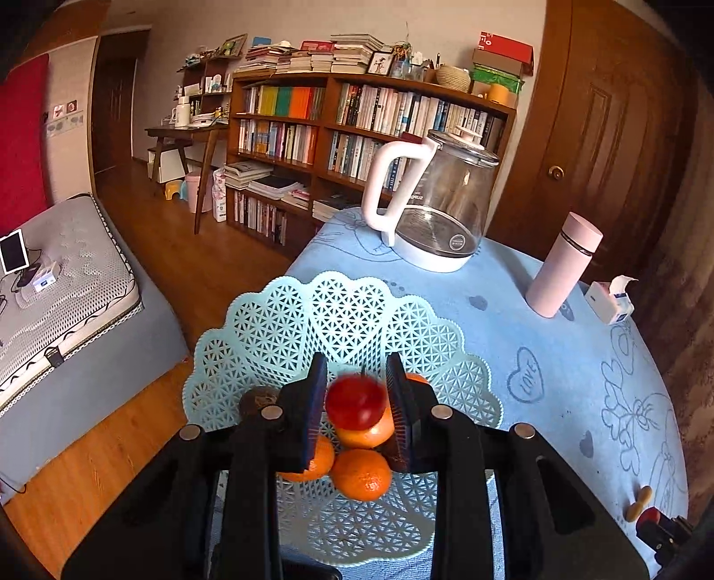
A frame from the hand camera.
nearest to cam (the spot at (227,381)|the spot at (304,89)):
the spot at (227,381)
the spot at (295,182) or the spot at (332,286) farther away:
the spot at (295,182)
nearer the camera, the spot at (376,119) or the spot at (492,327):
the spot at (492,327)
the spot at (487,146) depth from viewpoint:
87 cm
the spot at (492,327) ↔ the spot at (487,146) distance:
89 cm
